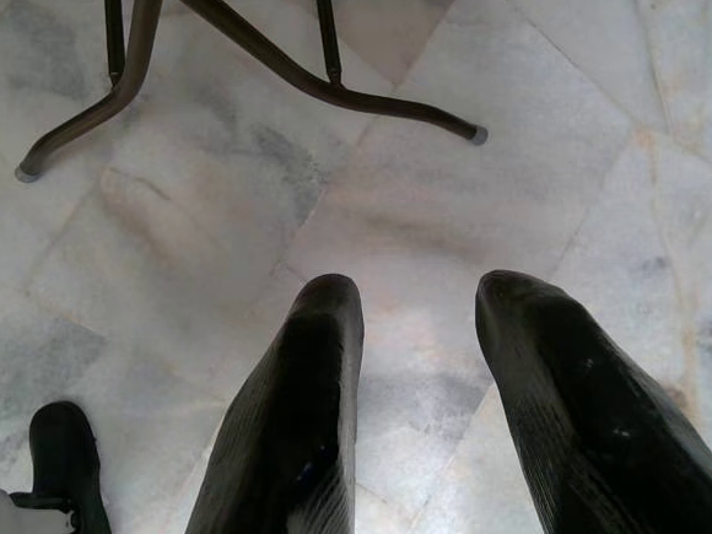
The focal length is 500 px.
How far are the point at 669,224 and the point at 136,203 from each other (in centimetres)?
76.9

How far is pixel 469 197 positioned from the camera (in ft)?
2.289

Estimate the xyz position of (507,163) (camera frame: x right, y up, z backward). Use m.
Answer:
(0.222, 0.151, -0.708)

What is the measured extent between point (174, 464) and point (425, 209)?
1.549ft

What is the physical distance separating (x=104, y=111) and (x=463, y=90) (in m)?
0.484

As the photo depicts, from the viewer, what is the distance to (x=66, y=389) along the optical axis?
64.5 cm

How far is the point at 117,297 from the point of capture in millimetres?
664

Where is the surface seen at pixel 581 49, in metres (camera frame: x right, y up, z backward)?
(0.353, 0.341, -0.745)

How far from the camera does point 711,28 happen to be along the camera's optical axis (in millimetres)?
766

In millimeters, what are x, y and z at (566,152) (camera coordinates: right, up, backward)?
(314, 170, -716)

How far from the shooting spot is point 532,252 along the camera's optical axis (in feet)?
2.266

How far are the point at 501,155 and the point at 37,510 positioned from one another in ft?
2.370

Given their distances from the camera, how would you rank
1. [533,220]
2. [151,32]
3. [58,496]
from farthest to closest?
[533,220], [58,496], [151,32]

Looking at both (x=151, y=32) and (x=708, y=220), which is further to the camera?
(x=708, y=220)

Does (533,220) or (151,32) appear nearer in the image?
(151,32)

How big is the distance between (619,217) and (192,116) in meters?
0.639

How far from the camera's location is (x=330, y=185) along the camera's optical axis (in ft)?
2.275

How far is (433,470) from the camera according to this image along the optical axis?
64.2 centimetres

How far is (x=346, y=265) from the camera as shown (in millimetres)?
677

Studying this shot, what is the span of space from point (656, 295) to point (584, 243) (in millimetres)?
125

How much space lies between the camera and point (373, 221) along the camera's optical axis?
0.687 m

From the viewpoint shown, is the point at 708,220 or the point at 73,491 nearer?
the point at 73,491

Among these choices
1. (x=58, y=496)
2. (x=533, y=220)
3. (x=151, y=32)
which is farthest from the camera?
(x=533, y=220)
